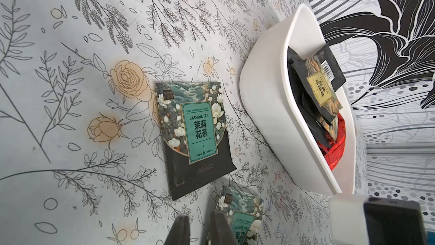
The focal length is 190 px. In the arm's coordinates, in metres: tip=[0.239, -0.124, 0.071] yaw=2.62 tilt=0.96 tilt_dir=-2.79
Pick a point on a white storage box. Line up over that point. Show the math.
White storage box: pixel (269, 106)
Spot straight below the gripper: (140, 202)
Error right in the image ≈ 0.120 m
Error up in the image ≈ 0.078 m
Image right, in the arm's axes = (cos(yaw), sin(yaw)) = (cos(2.62), sin(2.62)) = (-0.867, 0.498)
Image up, in the arm's axes = (-sin(yaw), cos(yaw)) = (-0.498, -0.867)
Move = error right · image right + error up · image up = 0.120 · (-0.867, 0.498) + 0.078 · (-0.498, -0.867) = (-0.143, -0.008) m
New position = tip + move = (0.239, -0.124) + (-0.143, -0.008) = (0.096, -0.132) m
Length of the move = √((-0.143)² + (-0.008)²) = 0.143 m
Already lined up (within 0.02 m)? 0.143 ≥ 0.02, so no
